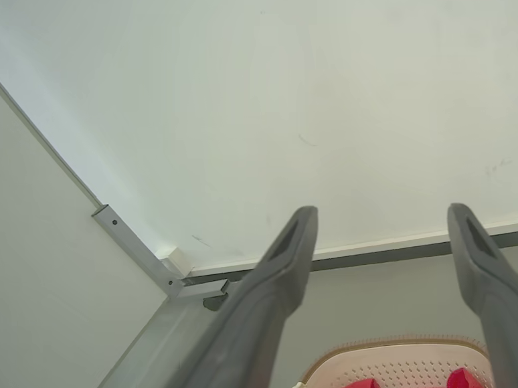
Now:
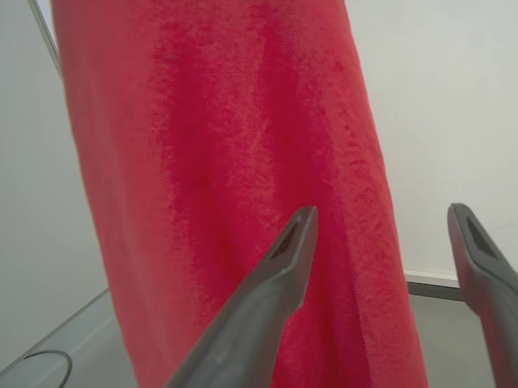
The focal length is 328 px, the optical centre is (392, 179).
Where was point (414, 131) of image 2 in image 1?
[388, 96]
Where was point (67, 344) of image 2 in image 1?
[123, 386]
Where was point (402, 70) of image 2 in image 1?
[359, 38]
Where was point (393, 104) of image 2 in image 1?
[359, 75]
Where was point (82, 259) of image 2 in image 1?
[111, 306]
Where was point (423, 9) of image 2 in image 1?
out of view
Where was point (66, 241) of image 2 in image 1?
[90, 294]
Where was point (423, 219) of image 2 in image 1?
[421, 180]
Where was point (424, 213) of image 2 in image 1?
[421, 174]
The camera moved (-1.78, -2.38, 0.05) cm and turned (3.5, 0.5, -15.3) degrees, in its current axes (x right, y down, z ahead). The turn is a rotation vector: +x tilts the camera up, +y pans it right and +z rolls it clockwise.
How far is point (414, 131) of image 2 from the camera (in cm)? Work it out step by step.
In image 1: (388, 96)
Lens distortion: small
Corrected for the turn = (388, 96) rotated by (-3.5, -0.5, 15.3) degrees = (404, 118)
Parallax in y = 118 − 131 = -13 px
Pixels from centre = 118 − 179 = -61 px
Depth = (focal length × move down − pixels from centre × move ahead) / parallax = (328 × (-2.38) − (-61) × 0.05) / (-13) = (-780.64 − (-3.05)) / (-13) = -777.59 / (-13) = 59.8 cm
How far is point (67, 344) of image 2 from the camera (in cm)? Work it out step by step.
In image 1: (123, 386)
Lens distortion: too large to triangulate
Depth ≈ 68.3 cm
